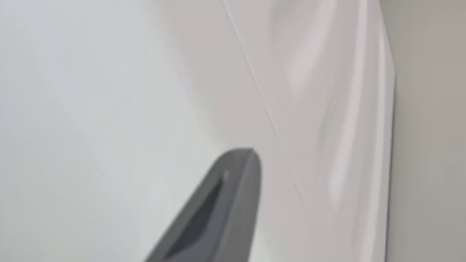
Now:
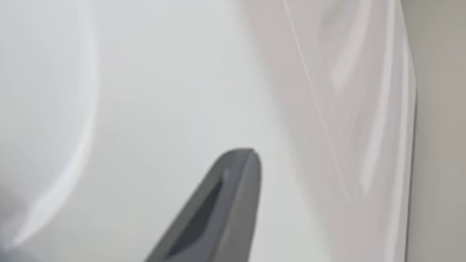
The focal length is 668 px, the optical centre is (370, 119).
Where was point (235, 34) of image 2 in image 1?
[146, 30]
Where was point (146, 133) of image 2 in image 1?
[52, 153]
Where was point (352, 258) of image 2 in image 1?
out of view
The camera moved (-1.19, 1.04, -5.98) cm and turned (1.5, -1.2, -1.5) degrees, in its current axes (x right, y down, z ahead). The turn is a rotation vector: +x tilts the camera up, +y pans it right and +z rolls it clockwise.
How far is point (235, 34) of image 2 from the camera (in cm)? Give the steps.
In image 1: (146, 30)
Lens distortion: small
Without the rotation = (146, 30) rotated by (-1.5, 1.2, 1.5) degrees = (164, 43)
Parallax in x = 164 - 235 = -71 px
Pixels from centre = 164 - 370 = -206 px
Depth = (focal length * move right - pixels from centre * move ahead) / parallax = (668 * (-1.19) - (-206) * (-5.98)) / (-71) = (-794.92 - 1231.88) / (-71) = -2026.8 / (-71) = 28.5 cm
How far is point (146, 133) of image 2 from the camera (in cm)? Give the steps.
In image 1: (52, 153)
Lens distortion: small
Without the rotation = (52, 153) rotated by (-1.5, 1.2, 1.5) degrees = (68, 162)
Parallax in x = 68 - 146 = -78 px
Pixels from centre = 68 - 370 = -302 px
Depth = (focal length * move right - pixels from centre * move ahead) / parallax = (668 * (-1.19) - (-302) * (-5.98)) / (-78) = (-794.92 - 1805.96) / (-78) = -2600.88 / (-78) = 33.3 cm
